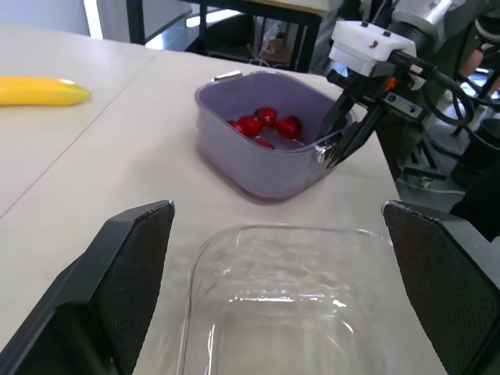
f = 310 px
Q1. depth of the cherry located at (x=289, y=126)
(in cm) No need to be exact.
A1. 38 centimeters

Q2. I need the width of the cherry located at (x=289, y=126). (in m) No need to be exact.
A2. 0.03 meters

